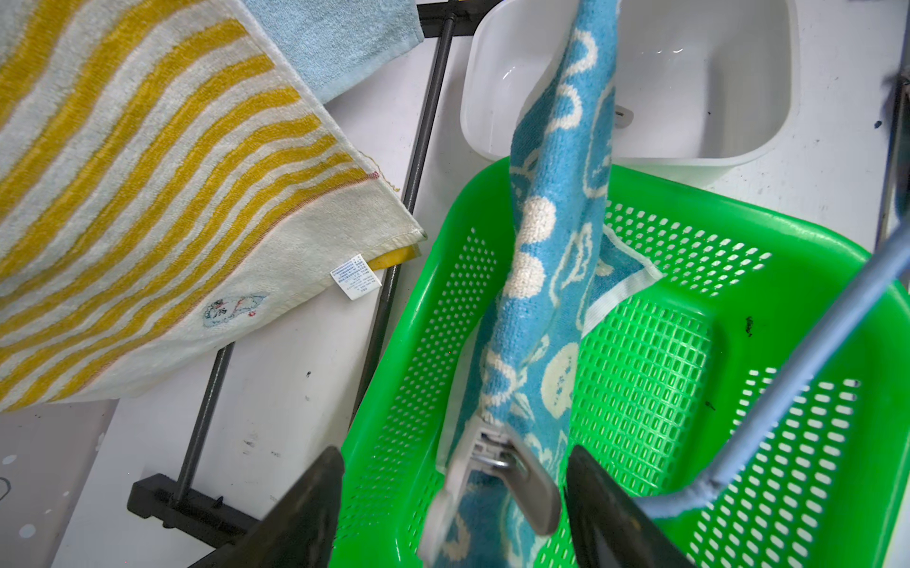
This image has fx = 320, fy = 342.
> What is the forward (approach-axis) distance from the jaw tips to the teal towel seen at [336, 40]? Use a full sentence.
Ignoring sideways offset, the teal towel seen at [336, 40] is ahead of the fingertips along the gripper's axis by 11.5 in.
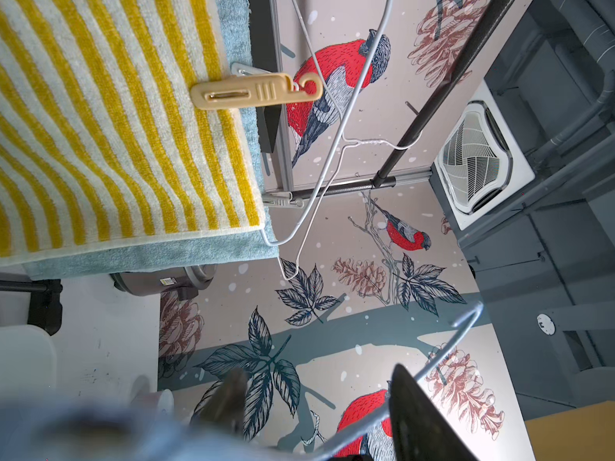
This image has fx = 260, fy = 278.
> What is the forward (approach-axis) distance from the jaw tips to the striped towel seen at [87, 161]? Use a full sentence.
Ignoring sideways offset, the striped towel seen at [87, 161] is ahead of the fingertips along the gripper's axis by 4.1 in.
